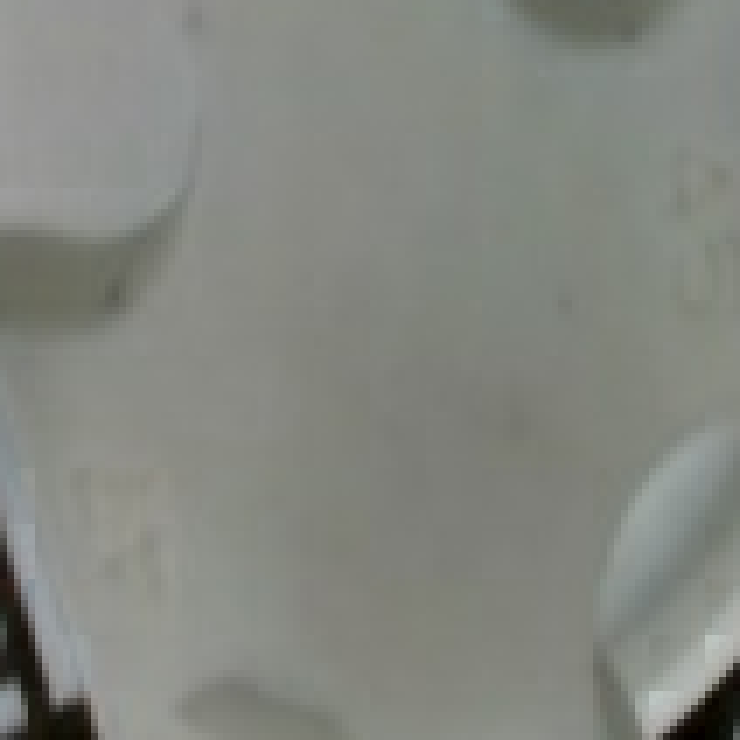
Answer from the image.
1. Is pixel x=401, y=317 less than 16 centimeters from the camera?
Yes
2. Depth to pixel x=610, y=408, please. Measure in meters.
0.092
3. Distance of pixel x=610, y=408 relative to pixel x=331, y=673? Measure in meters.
0.028
